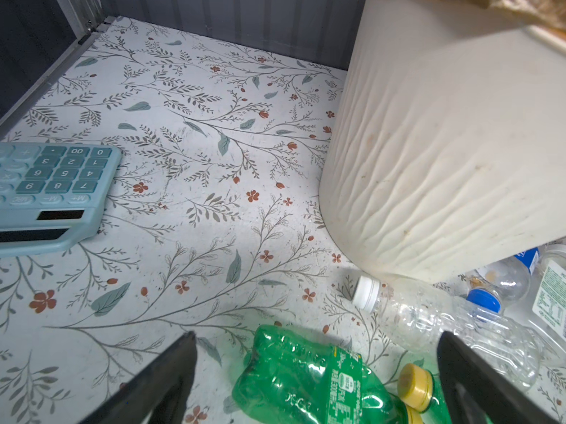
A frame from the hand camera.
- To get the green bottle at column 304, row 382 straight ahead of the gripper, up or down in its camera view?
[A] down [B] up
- A
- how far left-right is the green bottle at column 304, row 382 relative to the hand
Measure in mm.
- left by 7 millimeters
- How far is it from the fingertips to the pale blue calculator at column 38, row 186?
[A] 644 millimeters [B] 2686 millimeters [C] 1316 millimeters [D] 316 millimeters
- D
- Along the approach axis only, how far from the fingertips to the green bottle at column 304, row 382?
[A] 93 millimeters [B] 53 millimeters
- B
